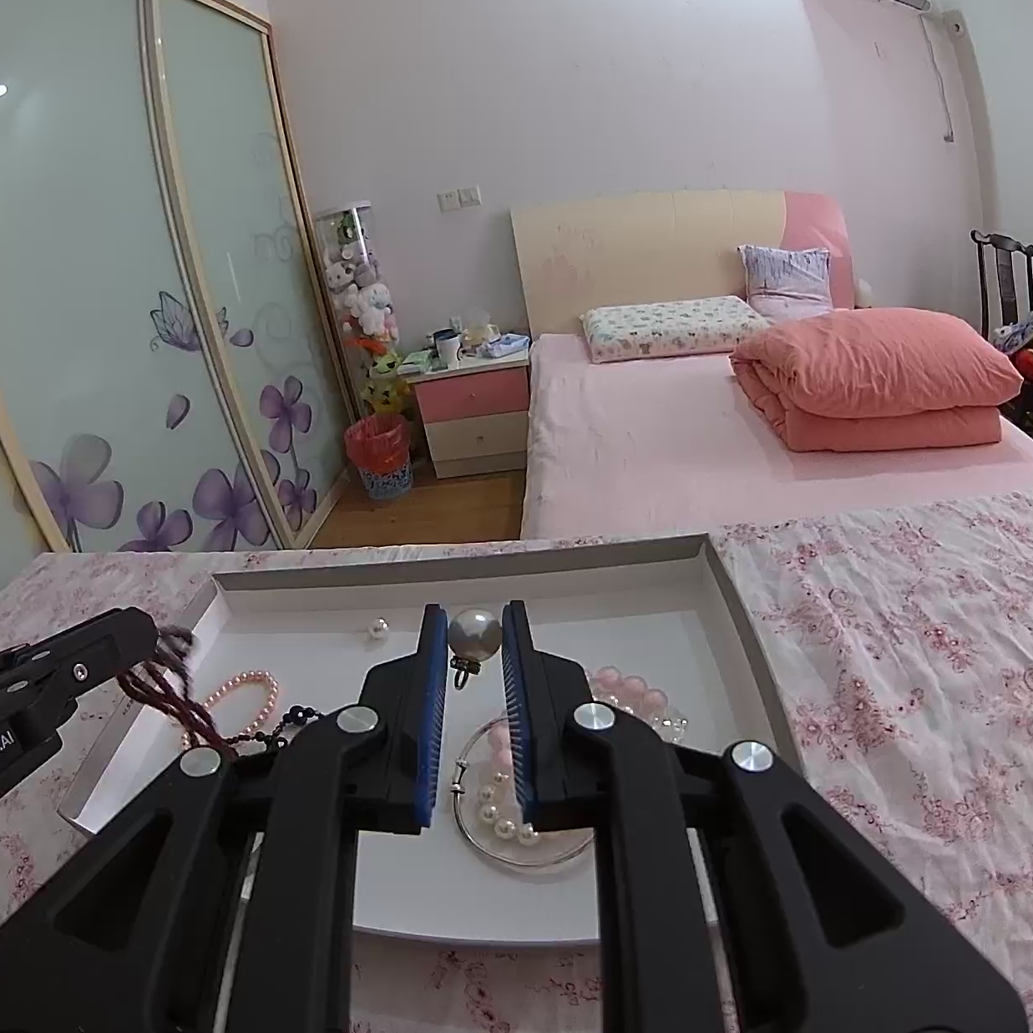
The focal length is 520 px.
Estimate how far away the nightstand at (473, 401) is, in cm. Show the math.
Real span ~ 45.9 cm
Opposite edges: (468, 358), (483, 472)
Span in pixels = sqrt((483 - 468)**2 + (472 - 358)**2) = 115 px
Distance = focal length * real span / span in pixels = 520 * 45.9 / 115 = 207.5 cm
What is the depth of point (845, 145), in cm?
145.8
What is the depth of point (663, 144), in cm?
166.3
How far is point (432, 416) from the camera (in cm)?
200.7
